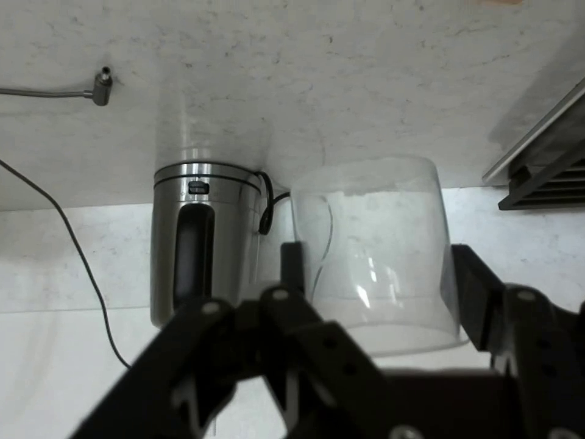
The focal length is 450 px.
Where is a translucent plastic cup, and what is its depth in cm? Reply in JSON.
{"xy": [370, 227], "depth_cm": 15.1}
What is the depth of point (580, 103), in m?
0.393
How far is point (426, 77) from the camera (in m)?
0.360
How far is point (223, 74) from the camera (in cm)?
34.7
